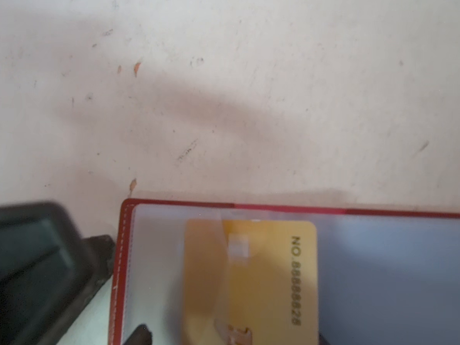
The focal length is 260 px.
> Suppose the sleeve located at (154,273) is dragged straight away from the gold card located at (270,280). Which way does it move in the camera's view, right or left?
[1] right
[2] left
2
> Which one, the sleeve located at (154,273) or the gold card located at (270,280), is not the rightmost of the two?
[1] the gold card
[2] the sleeve
2
> Suppose both were swapped for identical balls at the same spots. Which ball would appear tinier, the sleeve located at (154,273) or the gold card located at (270,280)?
[1] the sleeve
[2] the gold card
1
